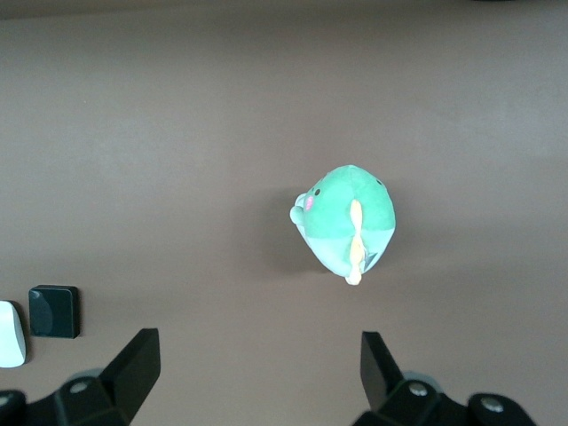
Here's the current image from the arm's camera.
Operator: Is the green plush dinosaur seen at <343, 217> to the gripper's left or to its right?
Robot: right
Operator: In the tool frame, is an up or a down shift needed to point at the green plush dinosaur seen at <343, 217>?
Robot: up
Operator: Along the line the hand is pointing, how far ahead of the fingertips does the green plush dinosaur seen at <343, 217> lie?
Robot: about 20.3 cm
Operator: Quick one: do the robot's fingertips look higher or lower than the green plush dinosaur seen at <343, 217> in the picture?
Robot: lower
